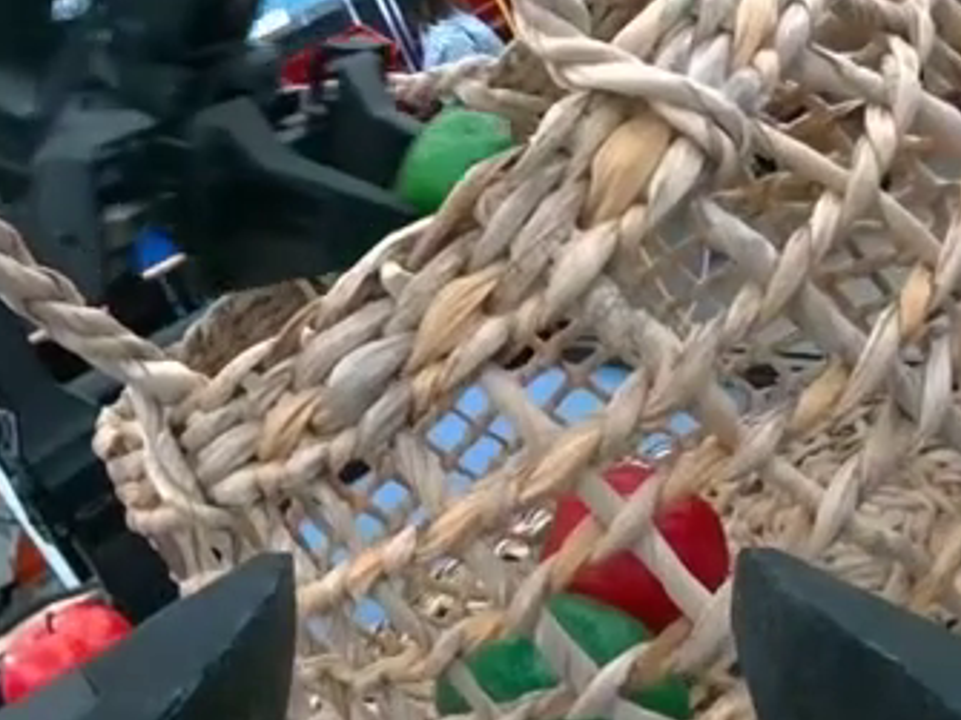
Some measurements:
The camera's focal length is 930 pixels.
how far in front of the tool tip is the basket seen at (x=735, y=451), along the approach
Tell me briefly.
About 5 cm, forward only.
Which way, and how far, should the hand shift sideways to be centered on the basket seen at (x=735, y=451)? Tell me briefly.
Should be 4 cm right.
